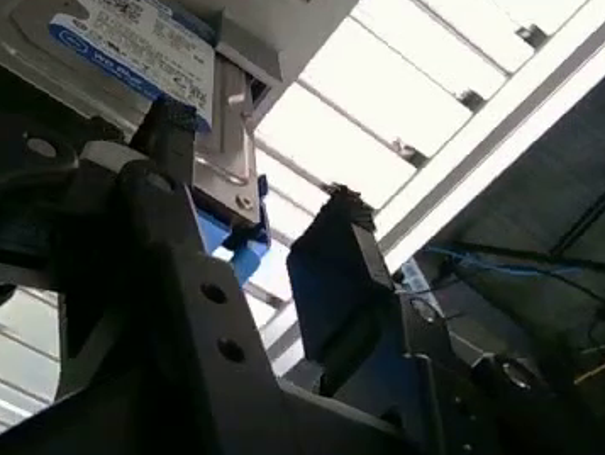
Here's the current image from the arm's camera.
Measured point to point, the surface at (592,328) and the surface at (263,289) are fifty-two inches apart.
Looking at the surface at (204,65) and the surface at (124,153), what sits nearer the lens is the surface at (124,153).
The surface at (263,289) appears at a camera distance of sixteen inches.
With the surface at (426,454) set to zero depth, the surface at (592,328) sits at fifty-eight inches.
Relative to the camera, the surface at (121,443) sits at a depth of three inches.
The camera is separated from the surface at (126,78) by eight inches.
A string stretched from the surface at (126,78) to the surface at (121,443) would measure six inches.
